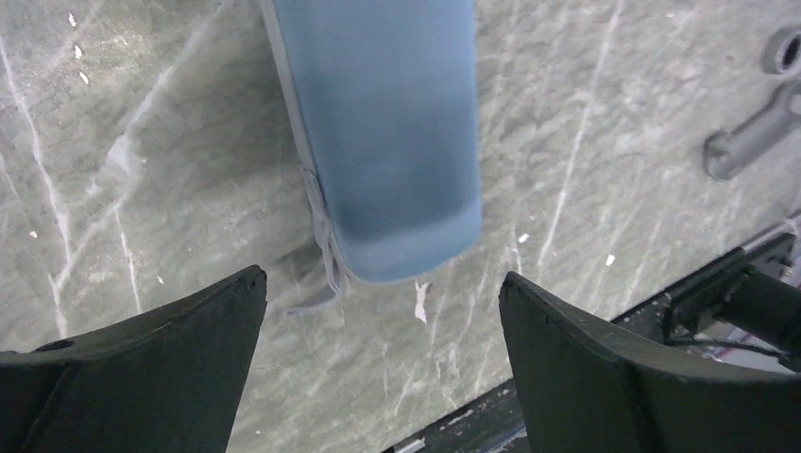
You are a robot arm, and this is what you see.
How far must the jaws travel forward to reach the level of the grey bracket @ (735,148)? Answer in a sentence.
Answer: Measured along the approach axis, the fingertips are short of the grey bracket @ (735,148) by 187 millimetres.
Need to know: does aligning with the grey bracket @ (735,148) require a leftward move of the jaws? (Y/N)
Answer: N.
